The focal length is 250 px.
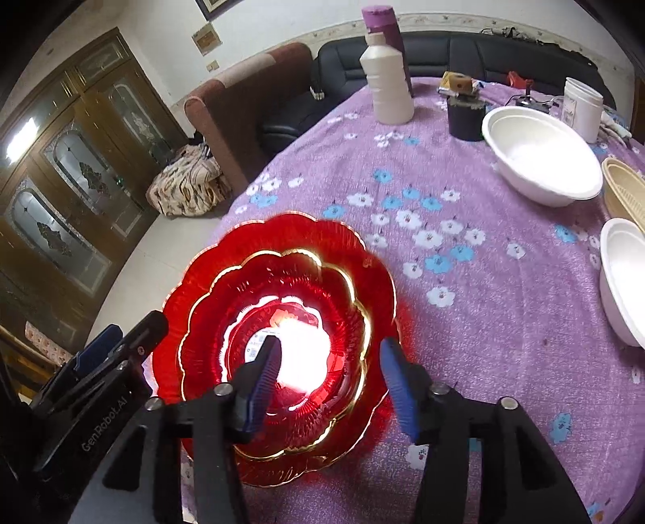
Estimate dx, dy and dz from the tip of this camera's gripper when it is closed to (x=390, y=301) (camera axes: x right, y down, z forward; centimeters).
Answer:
(3.4, -2.3, 1.1)

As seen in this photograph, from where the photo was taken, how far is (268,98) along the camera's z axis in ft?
3.66

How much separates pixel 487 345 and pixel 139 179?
3311mm

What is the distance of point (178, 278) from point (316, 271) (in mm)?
1775

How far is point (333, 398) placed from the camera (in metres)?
0.15

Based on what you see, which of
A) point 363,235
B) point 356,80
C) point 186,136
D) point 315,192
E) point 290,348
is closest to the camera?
point 290,348

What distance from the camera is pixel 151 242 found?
209.8 cm

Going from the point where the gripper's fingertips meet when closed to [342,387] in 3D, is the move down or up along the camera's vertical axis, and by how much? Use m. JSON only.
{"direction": "down", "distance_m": 0.034}

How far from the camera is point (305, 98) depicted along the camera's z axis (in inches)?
48.49

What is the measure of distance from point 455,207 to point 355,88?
138.7cm

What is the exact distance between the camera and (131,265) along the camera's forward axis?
2047mm

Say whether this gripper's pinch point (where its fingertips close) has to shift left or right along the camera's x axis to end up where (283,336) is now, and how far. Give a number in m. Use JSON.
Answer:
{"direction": "left", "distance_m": 0.038}

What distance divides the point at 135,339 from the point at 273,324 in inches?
4.46

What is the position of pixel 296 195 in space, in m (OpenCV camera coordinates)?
(-0.039, -0.097, 0.281)

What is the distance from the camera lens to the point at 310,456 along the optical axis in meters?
0.11

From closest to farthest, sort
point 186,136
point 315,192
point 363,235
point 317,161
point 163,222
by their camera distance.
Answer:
point 363,235 < point 315,192 < point 317,161 < point 163,222 < point 186,136

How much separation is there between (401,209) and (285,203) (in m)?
0.13

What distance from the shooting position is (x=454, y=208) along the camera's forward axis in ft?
0.71

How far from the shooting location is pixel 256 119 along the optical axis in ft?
3.68

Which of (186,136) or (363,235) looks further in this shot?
(186,136)

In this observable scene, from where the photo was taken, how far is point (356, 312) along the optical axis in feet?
0.53

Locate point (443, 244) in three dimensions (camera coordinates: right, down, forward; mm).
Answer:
(100, -29, 199)

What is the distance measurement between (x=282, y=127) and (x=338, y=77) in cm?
52.9

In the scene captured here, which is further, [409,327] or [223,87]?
[223,87]

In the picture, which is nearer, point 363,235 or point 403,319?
point 403,319

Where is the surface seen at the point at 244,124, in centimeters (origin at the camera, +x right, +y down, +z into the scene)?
(-44.8, -81.3, 108.2)

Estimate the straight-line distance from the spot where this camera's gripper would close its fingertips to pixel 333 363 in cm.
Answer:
4.1
